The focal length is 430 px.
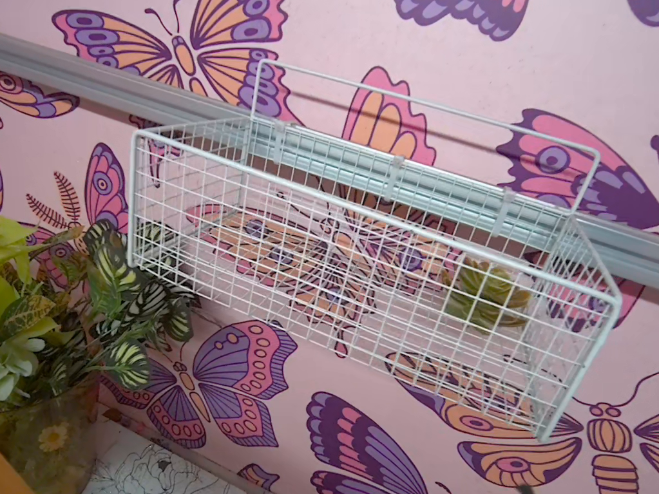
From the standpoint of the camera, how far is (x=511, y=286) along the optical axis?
1.039 ft

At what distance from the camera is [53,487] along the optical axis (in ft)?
1.355

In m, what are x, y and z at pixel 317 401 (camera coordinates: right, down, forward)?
(-0.016, 0.169, 0.493)

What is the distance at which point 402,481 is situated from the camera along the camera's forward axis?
0.487m

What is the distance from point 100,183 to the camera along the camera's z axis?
0.496m

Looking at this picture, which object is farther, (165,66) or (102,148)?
(102,148)

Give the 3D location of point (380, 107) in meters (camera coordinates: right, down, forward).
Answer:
(0.043, -0.111, 0.394)

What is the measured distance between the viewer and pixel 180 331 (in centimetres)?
39.7

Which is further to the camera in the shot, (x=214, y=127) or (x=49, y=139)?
(x=49, y=139)

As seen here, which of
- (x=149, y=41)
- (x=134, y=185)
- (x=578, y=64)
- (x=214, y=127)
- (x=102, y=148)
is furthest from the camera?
(x=102, y=148)

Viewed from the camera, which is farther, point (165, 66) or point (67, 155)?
point (67, 155)

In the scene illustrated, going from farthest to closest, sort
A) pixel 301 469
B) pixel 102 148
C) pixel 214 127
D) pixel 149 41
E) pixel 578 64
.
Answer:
pixel 301 469, pixel 102 148, pixel 149 41, pixel 214 127, pixel 578 64

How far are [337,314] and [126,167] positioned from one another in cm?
27.9

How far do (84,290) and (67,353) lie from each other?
74 millimetres

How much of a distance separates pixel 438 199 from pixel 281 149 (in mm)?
138

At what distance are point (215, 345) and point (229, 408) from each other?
0.082 meters

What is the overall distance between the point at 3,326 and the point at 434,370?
41.3 cm

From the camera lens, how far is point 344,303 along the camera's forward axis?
0.457 metres

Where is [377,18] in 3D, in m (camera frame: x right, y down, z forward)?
(0.038, -0.173, 0.377)

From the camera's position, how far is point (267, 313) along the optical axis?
0.485 meters

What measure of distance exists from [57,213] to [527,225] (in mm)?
524

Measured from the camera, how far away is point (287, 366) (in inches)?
19.38

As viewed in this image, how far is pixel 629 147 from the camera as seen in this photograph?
35.1 centimetres
